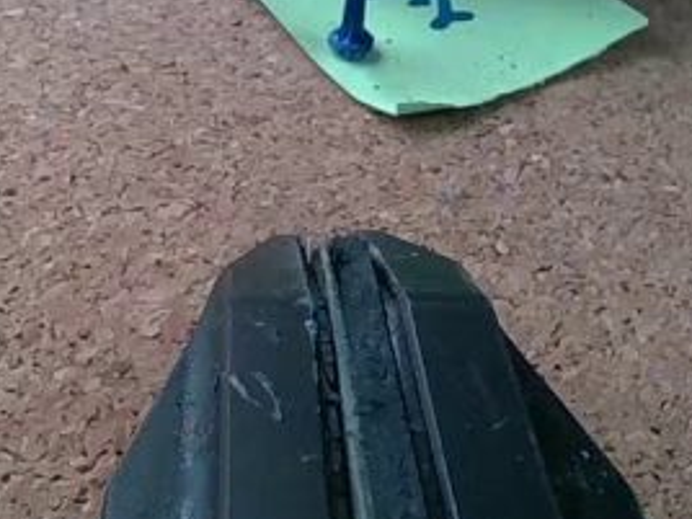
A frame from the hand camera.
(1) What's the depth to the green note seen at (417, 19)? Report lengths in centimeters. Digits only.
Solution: 16.7
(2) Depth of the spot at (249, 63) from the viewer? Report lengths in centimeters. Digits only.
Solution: 15.4
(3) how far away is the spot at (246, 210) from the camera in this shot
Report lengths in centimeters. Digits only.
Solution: 13.1
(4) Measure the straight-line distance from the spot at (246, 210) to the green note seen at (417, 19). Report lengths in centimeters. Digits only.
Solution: 5.5
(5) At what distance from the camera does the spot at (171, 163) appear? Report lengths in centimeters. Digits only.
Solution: 13.6
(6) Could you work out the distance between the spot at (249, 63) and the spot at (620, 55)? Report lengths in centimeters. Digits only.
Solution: 6.1
